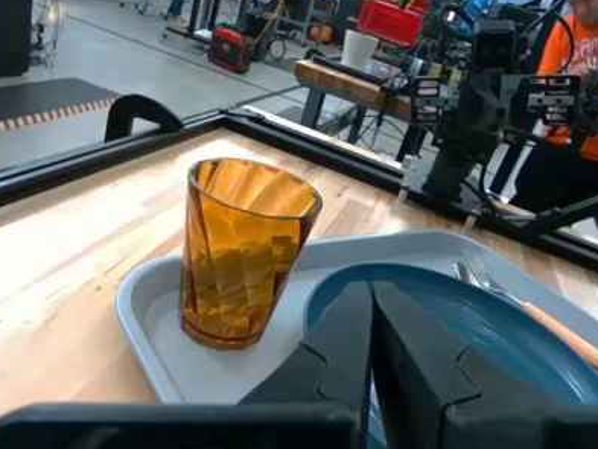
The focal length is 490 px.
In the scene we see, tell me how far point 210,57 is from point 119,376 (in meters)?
5.548

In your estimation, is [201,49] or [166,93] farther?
[201,49]

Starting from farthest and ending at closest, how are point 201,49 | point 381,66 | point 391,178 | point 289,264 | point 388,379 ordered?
point 201,49
point 381,66
point 391,178
point 289,264
point 388,379

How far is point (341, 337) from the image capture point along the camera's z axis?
7.6 centimetres

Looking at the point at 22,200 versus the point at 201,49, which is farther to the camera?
the point at 201,49

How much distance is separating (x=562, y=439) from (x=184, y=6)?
6553 millimetres

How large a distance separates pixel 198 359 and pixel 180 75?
4.677 metres

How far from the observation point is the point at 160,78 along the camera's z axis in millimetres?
4338

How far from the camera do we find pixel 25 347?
310 mm

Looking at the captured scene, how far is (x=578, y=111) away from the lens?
1.812 feet

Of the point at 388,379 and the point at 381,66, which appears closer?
the point at 388,379

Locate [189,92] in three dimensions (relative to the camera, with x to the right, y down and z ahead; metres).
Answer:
(-0.921, -1.123, 4.223)

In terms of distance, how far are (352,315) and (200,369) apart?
0.267 metres

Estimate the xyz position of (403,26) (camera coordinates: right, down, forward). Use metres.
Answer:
(0.454, -0.853, 2.086)

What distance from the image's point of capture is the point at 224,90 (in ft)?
15.105

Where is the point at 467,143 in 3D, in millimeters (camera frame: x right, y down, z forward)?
(244, -116, 694)

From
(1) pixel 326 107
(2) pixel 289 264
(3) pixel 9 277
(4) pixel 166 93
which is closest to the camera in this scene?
(2) pixel 289 264

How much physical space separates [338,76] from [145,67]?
322.2 cm

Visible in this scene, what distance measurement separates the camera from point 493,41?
0.539m

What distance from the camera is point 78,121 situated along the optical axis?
300.7 centimetres

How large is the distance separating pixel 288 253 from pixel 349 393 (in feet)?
0.853

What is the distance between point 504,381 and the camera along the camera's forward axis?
0.062m

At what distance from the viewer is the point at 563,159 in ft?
5.657
